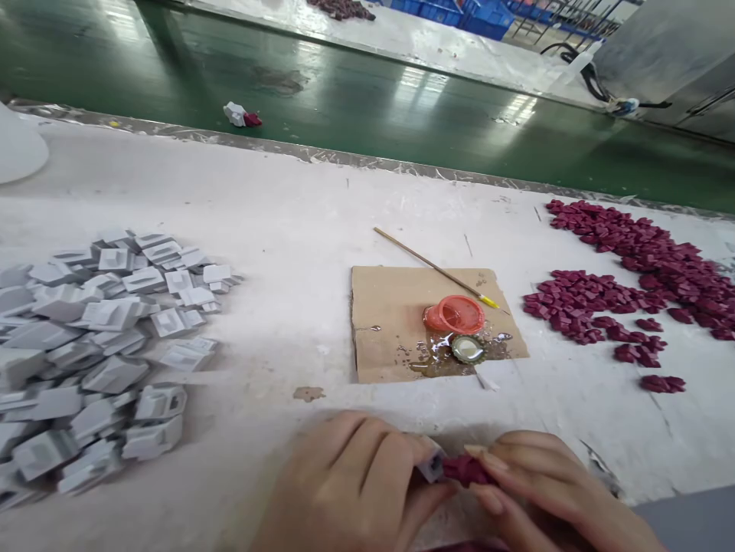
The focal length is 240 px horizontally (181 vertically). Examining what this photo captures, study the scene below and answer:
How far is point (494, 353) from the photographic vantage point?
20.6cm

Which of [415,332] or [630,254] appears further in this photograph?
[630,254]

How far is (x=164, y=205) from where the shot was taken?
0.20 m

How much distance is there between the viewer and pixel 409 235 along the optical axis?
0.25m

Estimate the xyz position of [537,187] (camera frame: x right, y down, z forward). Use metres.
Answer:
(0.245, -0.169, 0.357)

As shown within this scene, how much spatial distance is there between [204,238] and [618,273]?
466 mm

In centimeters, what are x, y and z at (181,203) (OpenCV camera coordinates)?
(-16.4, -8.4, 20.1)

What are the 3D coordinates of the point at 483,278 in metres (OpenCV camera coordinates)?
(0.115, 0.003, 0.244)

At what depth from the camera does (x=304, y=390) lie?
0.529ft

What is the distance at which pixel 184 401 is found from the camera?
0.14 m

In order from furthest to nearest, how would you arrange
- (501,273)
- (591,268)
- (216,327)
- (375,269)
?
(591,268)
(501,273)
(375,269)
(216,327)

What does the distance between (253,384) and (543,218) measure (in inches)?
15.82

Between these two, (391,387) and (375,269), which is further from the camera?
(375,269)

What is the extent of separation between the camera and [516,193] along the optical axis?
1.098 ft

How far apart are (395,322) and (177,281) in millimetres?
163

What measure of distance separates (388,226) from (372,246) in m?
0.04

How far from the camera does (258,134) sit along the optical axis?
274 millimetres

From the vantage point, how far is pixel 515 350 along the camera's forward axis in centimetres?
21.2

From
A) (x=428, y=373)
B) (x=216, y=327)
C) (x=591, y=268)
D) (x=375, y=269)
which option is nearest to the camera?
(x=216, y=327)

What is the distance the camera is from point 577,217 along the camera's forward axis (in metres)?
0.33

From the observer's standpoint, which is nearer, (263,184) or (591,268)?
(263,184)

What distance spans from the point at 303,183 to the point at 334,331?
20.1 centimetres

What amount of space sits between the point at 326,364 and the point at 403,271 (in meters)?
0.12
